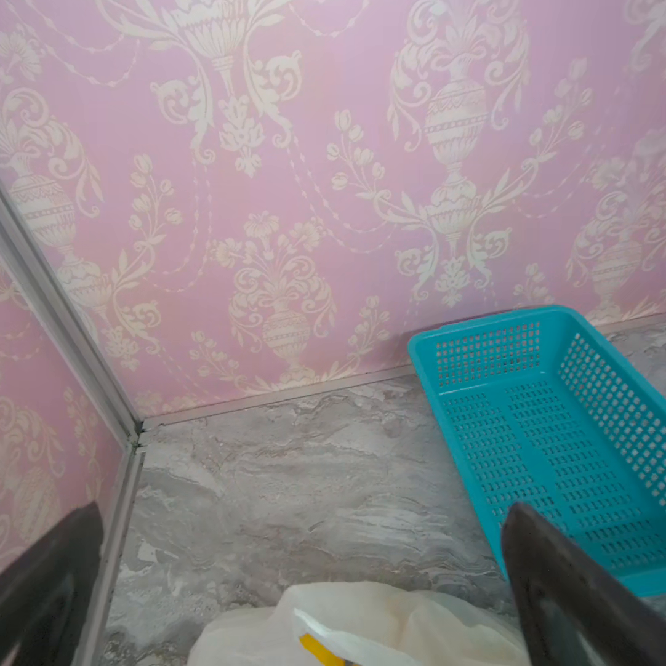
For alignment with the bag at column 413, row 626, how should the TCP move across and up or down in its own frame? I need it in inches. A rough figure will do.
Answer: 4in right; 14in down.
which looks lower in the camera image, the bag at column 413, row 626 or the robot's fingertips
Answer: The bag at column 413, row 626.
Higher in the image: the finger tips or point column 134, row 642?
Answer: The finger tips.
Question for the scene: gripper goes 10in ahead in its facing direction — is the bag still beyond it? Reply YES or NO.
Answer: NO.
